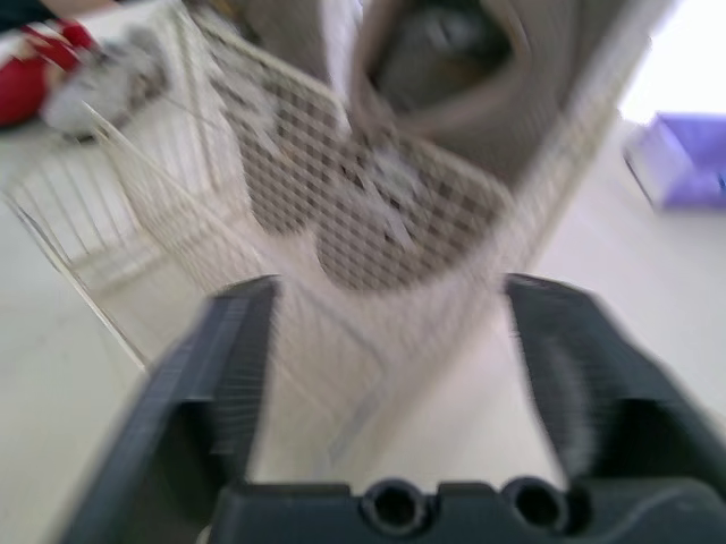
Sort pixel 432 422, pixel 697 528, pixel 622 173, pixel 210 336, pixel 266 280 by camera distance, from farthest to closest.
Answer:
pixel 622 173 > pixel 432 422 > pixel 266 280 > pixel 210 336 > pixel 697 528

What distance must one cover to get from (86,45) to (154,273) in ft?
1.08

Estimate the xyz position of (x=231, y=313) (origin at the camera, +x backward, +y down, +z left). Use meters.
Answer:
(-0.078, 0.007, 0.024)

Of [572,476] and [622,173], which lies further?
[622,173]

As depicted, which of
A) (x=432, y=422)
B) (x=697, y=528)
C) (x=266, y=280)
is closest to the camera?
(x=697, y=528)

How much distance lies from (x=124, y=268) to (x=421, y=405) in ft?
0.87

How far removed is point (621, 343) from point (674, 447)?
0.053 ft

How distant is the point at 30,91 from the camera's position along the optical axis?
469 mm

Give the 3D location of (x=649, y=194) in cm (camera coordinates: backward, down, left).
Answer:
(-46.2, -8.1, -29.9)

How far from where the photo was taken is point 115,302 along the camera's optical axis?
347mm

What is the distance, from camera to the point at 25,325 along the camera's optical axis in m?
0.33

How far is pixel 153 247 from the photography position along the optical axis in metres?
0.38

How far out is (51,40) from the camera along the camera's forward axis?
1.568ft

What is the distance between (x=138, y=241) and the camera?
1.266 ft

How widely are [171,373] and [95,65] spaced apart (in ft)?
1.79

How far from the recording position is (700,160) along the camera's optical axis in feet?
1.43

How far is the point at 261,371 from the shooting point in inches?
3.32

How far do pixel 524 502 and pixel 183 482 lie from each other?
5.0cm

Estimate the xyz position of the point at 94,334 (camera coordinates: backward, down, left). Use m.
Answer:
(-0.328, 0.048, 0.203)

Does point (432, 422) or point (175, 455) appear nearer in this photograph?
point (175, 455)

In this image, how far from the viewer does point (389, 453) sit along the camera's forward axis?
0.29 meters

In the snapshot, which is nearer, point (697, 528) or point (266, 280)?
point (697, 528)

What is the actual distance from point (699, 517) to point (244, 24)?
26.6cm
